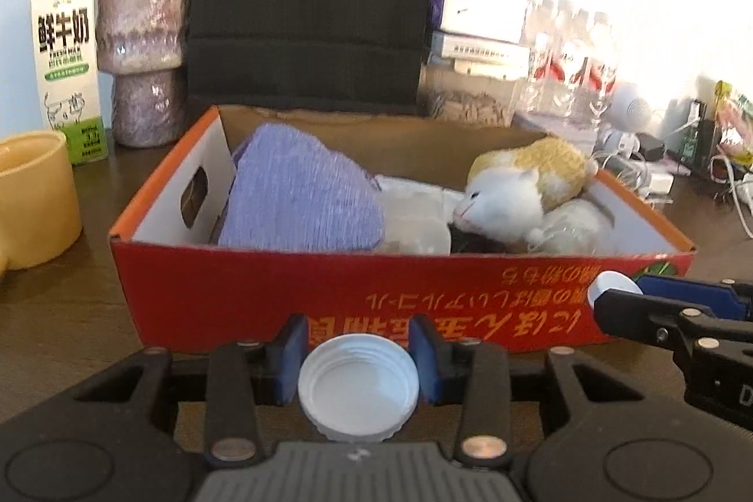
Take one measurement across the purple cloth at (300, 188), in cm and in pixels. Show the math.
True size ≈ 8.8 cm
Opposite edges: (233, 184), (376, 194)
Size in the image = sqrt((376 - 233)^2 + (194 - 184)^2) = 143 px
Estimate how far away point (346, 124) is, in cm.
37.7
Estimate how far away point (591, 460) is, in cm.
5.0
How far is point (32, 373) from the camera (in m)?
0.171
